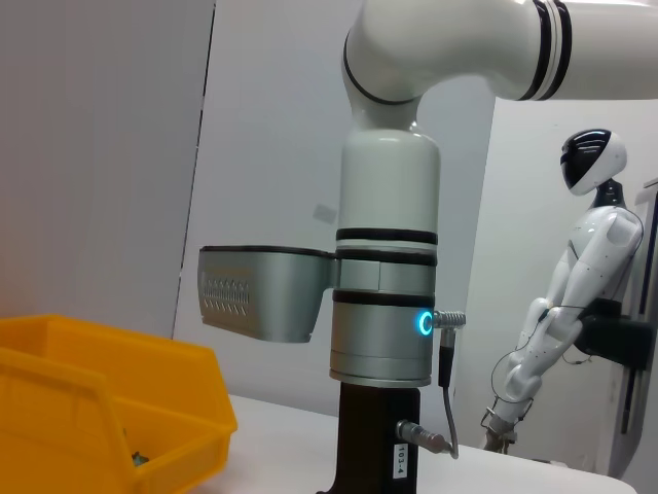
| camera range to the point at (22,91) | 55 cm. |
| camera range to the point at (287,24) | 86 cm. |
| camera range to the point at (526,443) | 240 cm. |
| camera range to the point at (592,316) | 186 cm. |
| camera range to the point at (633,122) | 239 cm. |
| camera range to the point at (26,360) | 44 cm. |
